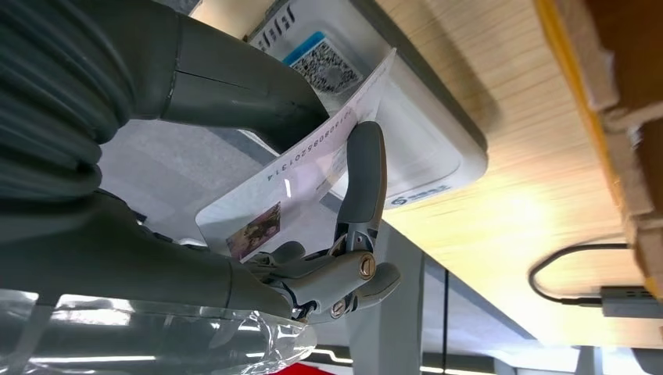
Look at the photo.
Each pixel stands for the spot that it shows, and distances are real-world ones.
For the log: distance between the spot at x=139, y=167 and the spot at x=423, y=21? 206.5 centimeters
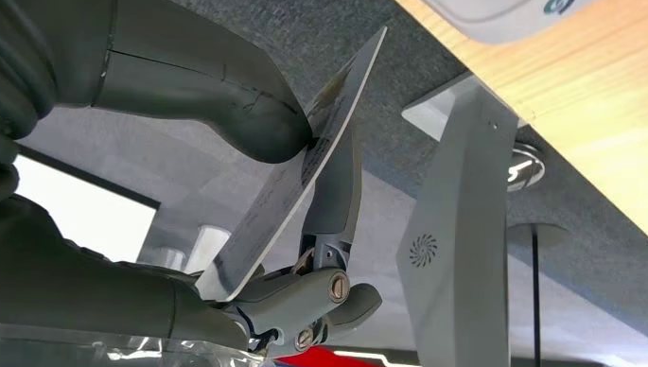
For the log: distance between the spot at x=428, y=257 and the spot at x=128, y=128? 145.2 centimeters
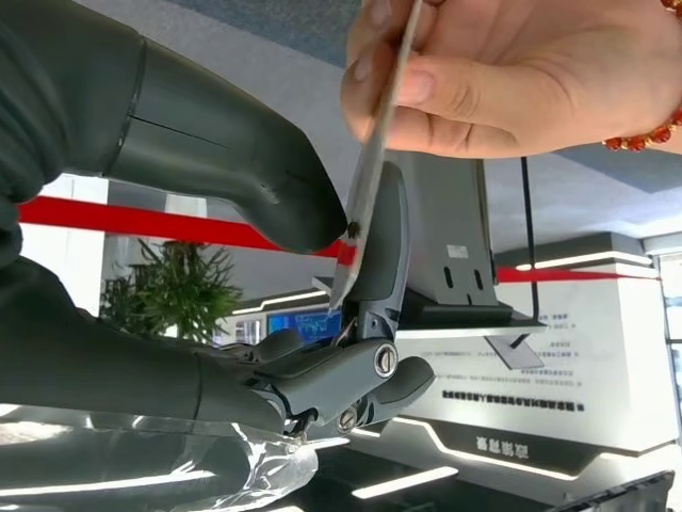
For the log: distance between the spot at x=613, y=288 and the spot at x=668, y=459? 189.3 centimeters
